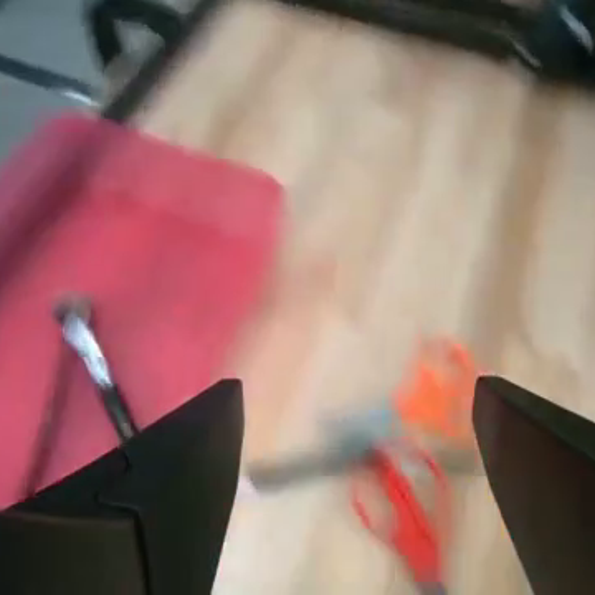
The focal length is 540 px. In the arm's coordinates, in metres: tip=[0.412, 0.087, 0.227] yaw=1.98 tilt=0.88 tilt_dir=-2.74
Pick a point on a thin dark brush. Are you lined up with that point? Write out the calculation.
Thin dark brush: pixel (93, 364)
Spot straight below the gripper: (335, 538)
Error right in the picture ≈ -0.157 m
Error up in the picture ≈ 0.104 m
Picture right, in the arm's axes = (cos(yaw), sin(yaw)) = (cos(1.98), sin(1.98)) = (-0.398, 0.917)
Picture up, in the arm's axes = (-sin(yaw), cos(yaw)) = (-0.917, -0.398)
Move = error right × picture right + error up × picture up = -0.157 × (-0.398, 0.917) + 0.104 × (-0.917, -0.398) = (-0.033, -0.185) m
Goal = tip + move = (0.412, 0.087) + (-0.033, -0.185) = (0.379, -0.098) m
Distance to move = √((-0.033)² + (-0.185)²) = 0.188 m
Lined up (within 0.02 m)? 0.188 ≥ 0.02, so no
